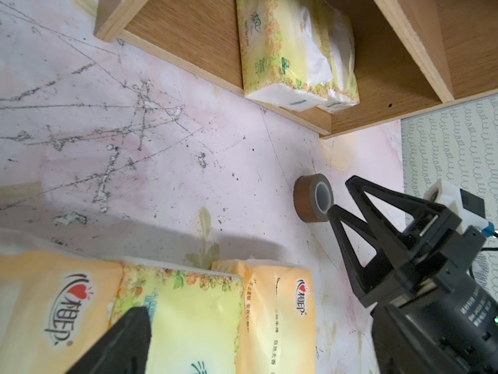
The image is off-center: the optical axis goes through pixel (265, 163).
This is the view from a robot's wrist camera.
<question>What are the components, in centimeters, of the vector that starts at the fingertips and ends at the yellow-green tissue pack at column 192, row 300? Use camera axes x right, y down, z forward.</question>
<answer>(-4.2, 2.8, 7.5)</answer>
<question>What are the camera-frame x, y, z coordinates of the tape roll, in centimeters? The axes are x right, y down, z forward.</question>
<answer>(6.3, 4.0, 34.4)</answer>
